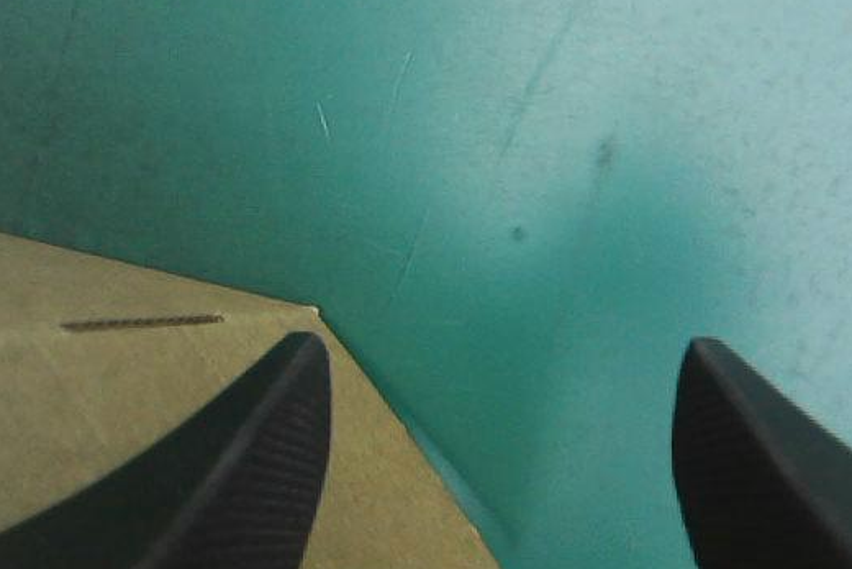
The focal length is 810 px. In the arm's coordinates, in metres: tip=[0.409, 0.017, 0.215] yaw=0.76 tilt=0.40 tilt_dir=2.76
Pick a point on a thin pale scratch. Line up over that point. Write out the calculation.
Thin pale scratch: pixel (548, 58)
Spot straight below the gripper: (570, 282)
Error right in the image: about -0.008 m
Error up in the image: about 0.073 m
Image right, in the arm's axes = (cos(yaw), sin(yaw)) = (cos(0.76), sin(0.76)) = (0.725, 0.689)
Image up, in the arm's axes = (-sin(yaw), cos(yaw)) = (-0.689, 0.725)
Move = error right * image right + error up * image up = -0.008 * (0.725, 0.689) + 0.073 * (-0.689, 0.725) = (-0.056, 0.047) m
New position = tip + move = (0.409, 0.017) + (-0.056, 0.047) = (0.353, 0.064) m
Length of the move = sqrt((-0.056)^2 + 0.047^2) = 0.073 m
Lined up to begin with (within 0.02 m)? 0.073 >= 0.02, so no
